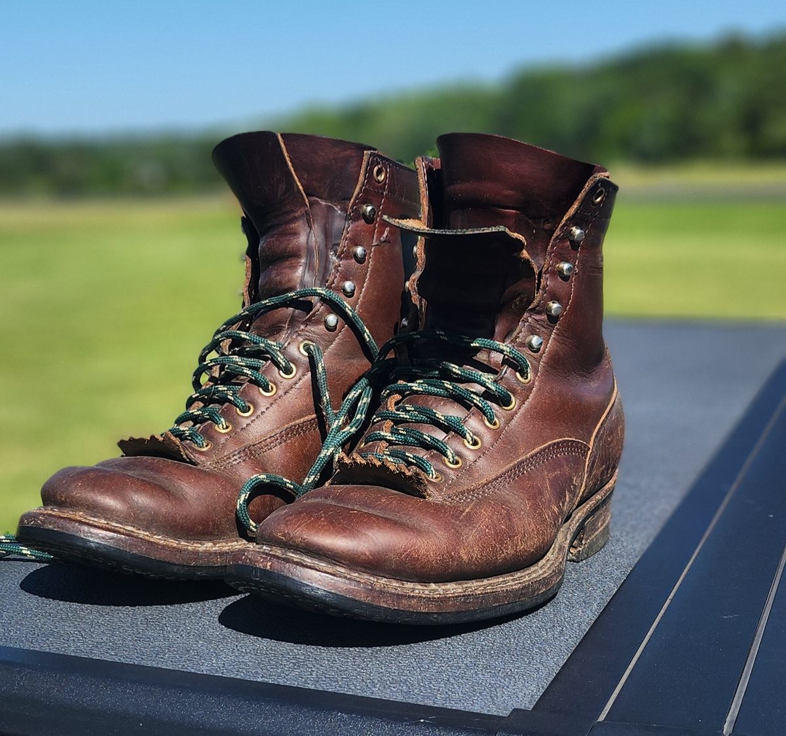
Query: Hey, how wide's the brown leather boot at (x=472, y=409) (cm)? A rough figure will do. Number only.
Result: 13
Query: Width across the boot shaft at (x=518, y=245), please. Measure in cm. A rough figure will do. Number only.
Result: 12
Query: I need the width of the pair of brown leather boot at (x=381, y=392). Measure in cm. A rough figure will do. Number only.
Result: 30
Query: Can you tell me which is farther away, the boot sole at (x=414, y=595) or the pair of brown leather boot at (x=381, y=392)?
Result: pair of brown leather boot
